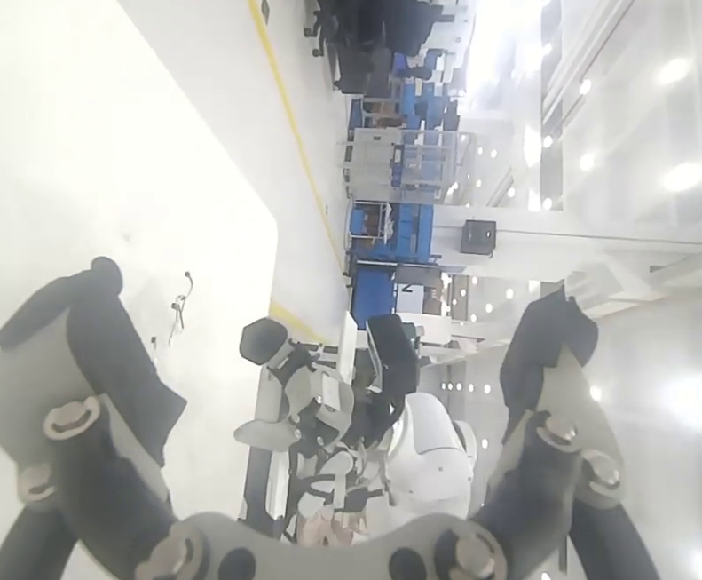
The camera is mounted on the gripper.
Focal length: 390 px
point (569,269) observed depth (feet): 18.7
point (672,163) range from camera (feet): 15.1
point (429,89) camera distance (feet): 19.7
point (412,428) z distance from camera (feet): 1.3
